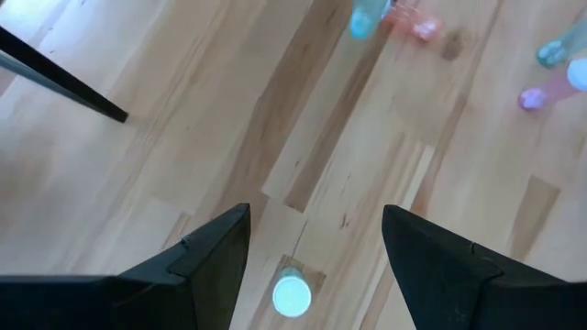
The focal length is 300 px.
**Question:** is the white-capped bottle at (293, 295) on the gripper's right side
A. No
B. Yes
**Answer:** A

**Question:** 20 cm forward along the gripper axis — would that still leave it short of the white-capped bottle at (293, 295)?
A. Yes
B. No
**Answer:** B

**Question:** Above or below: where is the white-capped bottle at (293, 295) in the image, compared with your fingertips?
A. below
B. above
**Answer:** A

